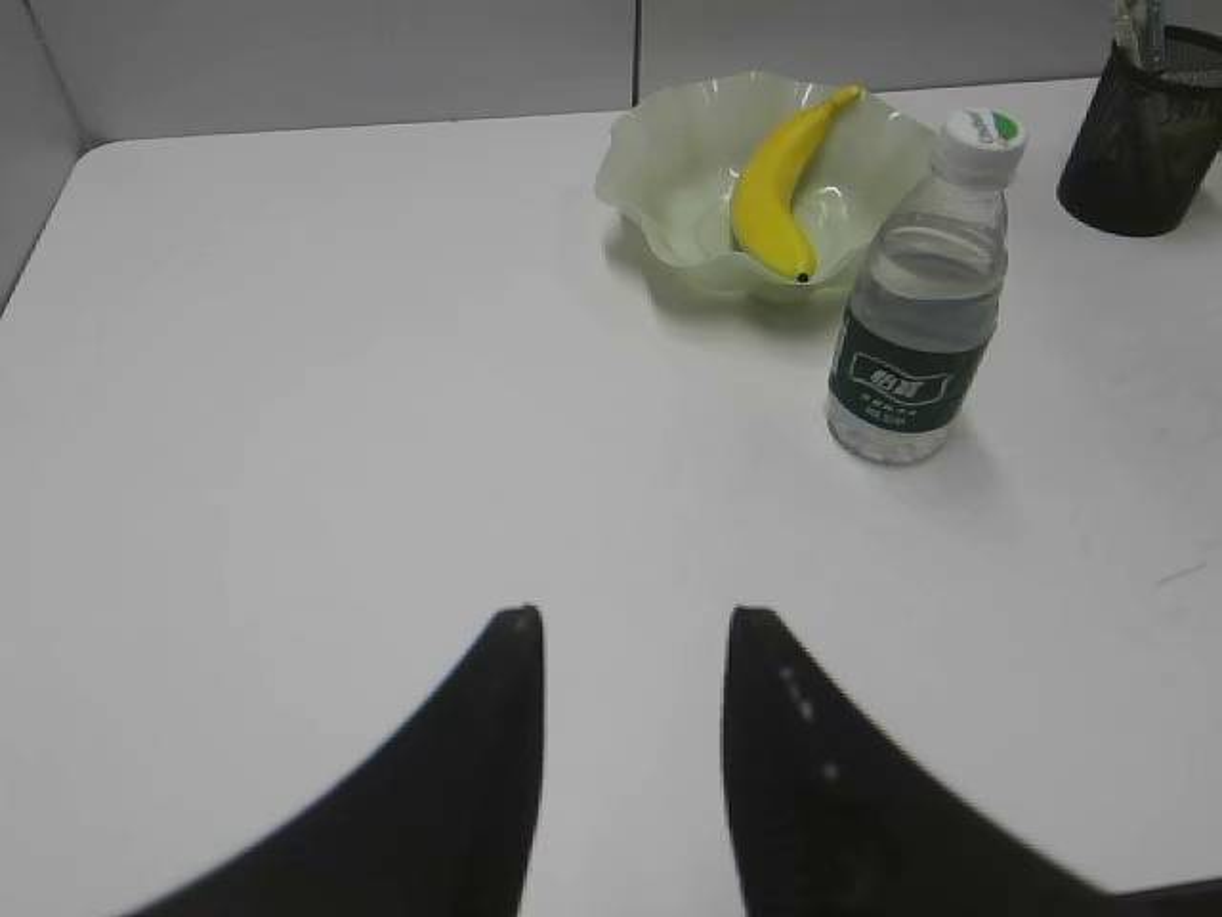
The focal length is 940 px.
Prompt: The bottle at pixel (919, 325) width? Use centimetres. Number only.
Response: 5.9

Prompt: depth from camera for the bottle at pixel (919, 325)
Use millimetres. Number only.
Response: 401

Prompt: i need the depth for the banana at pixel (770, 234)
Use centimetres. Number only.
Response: 52.1

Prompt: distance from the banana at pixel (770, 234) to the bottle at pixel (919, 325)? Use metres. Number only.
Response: 0.143

